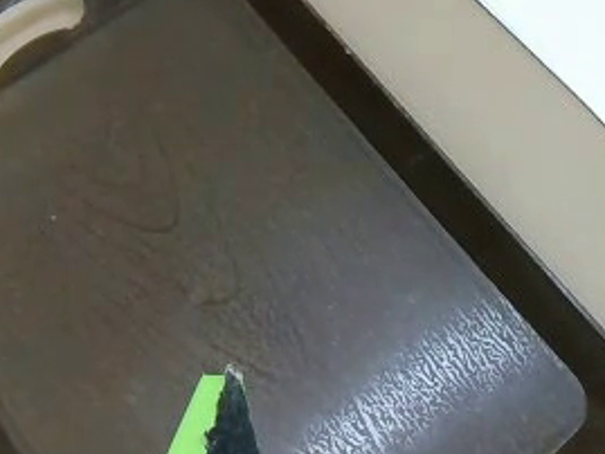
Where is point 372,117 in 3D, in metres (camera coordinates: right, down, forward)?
(0.037, -0.059, 0.437)

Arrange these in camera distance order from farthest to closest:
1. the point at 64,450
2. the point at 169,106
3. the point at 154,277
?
the point at 169,106, the point at 154,277, the point at 64,450

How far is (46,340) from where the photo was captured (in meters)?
0.410

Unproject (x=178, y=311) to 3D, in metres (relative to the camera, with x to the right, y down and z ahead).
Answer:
(-0.064, 0.044, 0.416)

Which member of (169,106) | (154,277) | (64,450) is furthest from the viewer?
(169,106)

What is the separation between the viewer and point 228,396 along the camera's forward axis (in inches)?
5.41

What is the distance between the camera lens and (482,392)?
402mm

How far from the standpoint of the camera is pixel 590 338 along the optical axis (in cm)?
39.2

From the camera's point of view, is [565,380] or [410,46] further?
[410,46]

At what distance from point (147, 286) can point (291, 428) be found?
103 millimetres

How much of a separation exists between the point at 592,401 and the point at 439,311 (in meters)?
0.093

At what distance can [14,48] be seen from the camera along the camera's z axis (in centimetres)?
46.2

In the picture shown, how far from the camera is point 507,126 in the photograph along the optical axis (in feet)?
1.488

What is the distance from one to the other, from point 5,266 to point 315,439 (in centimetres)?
18.7

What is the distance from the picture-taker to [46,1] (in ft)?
1.532

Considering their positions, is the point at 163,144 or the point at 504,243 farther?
the point at 163,144

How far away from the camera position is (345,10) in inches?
18.79

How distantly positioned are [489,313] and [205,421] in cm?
30.7

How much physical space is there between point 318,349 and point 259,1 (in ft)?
0.669

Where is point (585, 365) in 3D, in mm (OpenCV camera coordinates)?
(143, 74, 397)

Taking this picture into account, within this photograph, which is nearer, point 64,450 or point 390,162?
point 64,450

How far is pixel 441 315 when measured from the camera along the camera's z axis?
41.4 cm

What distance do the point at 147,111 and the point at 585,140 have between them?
25.3 centimetres
